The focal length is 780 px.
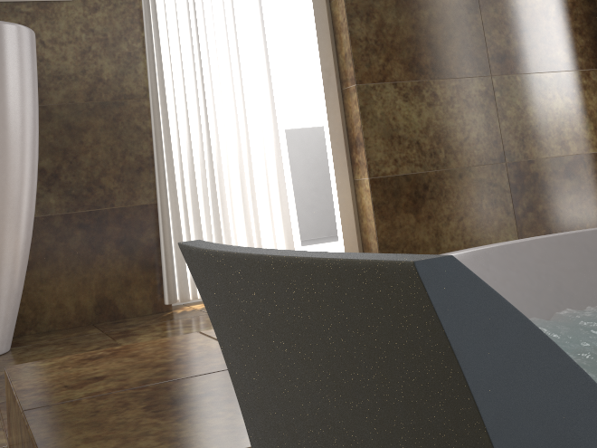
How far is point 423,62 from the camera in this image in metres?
3.10

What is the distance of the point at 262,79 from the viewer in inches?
109

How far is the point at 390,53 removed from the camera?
3.04 metres

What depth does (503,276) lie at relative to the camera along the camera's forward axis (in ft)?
4.96

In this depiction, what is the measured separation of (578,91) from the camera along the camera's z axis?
11.2 feet

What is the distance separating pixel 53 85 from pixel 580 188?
2195mm

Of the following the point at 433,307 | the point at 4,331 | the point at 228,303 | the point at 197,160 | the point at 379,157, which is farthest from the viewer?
the point at 379,157

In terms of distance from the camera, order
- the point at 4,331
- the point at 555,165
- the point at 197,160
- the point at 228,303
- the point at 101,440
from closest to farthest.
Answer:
the point at 228,303 → the point at 101,440 → the point at 4,331 → the point at 197,160 → the point at 555,165

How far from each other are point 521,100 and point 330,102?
840 mm

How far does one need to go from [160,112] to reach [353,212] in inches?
34.2

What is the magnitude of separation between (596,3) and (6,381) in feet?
10.1

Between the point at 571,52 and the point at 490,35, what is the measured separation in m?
0.42

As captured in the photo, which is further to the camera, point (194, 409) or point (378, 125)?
point (378, 125)

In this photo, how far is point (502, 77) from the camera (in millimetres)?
3255

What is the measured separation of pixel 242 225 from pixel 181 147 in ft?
1.12

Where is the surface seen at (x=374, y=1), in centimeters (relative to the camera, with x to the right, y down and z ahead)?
(31, -87, 301)

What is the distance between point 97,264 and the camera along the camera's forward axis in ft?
8.47

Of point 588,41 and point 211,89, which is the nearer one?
point 211,89

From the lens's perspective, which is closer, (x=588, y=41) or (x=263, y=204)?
(x=263, y=204)

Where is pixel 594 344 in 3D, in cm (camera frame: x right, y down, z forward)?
(43, 17, 123)

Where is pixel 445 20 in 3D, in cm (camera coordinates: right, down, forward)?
(61, -82, 315)

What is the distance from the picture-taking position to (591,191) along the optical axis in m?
3.42

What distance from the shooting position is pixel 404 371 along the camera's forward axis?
34cm
